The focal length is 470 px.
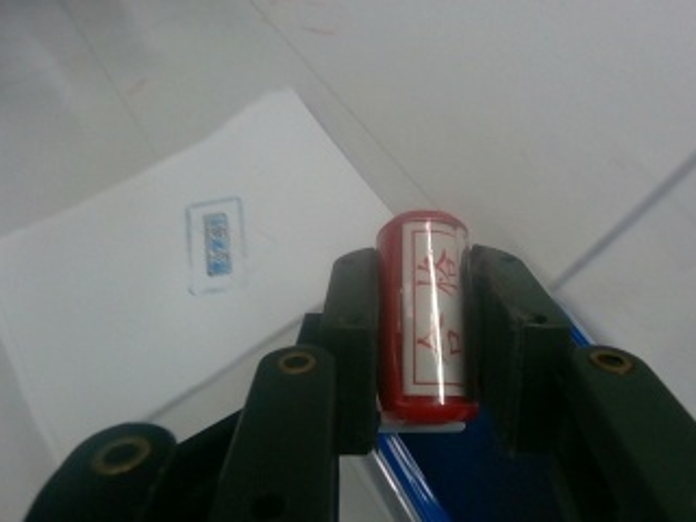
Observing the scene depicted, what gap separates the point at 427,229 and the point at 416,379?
3.0cm

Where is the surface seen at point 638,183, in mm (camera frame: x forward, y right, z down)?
(211, 136, -36)

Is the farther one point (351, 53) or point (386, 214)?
point (351, 53)

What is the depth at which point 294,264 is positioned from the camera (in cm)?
19.9

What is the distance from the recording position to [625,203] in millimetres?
206

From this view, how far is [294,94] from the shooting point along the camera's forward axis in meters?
0.24

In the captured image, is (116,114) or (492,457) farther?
(116,114)

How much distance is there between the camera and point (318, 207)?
0.690ft

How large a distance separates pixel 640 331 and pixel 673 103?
0.13 m

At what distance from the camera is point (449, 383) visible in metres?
0.09

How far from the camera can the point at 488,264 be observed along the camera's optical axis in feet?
0.30

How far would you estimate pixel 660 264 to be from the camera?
19.2 cm

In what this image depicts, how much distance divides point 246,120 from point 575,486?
0.21 m

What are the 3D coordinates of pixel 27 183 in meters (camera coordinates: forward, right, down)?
(0.228, -0.148, -0.036)

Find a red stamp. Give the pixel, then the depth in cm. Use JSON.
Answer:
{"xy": [423, 316], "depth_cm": 8.9}

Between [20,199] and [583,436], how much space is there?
24.8cm

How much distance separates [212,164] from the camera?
22.4 centimetres
